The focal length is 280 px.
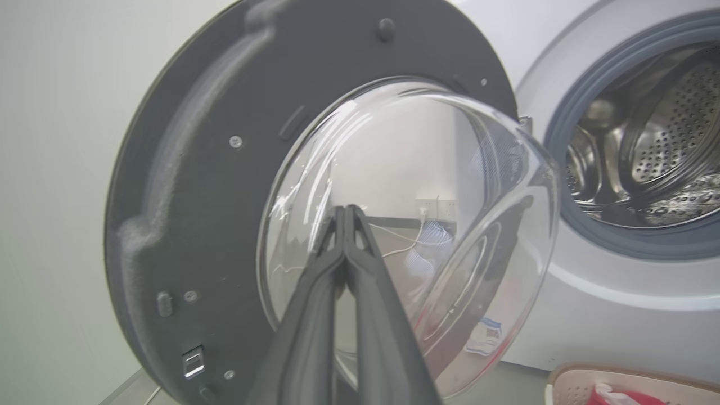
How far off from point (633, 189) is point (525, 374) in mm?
547

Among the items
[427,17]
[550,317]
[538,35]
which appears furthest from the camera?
[550,317]

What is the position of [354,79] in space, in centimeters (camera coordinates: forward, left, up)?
(20.8, 0.2, 8.7)

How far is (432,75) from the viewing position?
0.844 ft

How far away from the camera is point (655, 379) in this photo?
15.87 inches

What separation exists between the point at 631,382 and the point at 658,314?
0.120 metres

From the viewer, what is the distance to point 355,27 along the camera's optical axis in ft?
0.670

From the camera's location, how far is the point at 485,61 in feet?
0.970

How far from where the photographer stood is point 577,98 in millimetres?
382

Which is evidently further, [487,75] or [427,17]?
[487,75]

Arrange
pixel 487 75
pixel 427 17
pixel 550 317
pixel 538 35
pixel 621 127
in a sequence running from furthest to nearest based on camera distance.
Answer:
pixel 621 127 → pixel 550 317 → pixel 538 35 → pixel 487 75 → pixel 427 17

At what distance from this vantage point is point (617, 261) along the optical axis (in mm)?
436

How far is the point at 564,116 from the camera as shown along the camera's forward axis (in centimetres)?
39.7

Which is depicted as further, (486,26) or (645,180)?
(645,180)

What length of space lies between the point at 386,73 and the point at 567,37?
0.315m

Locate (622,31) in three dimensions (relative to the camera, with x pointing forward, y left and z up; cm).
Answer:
(33.3, -34.1, 21.1)

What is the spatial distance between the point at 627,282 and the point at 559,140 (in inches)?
10.74

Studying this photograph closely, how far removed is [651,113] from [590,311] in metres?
0.505

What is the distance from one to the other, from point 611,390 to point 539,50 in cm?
54.4

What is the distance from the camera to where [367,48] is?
0.212 metres

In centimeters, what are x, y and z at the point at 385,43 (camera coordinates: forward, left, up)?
(22.2, -2.3, 12.2)

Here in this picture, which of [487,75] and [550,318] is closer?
[487,75]

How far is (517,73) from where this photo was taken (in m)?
0.384
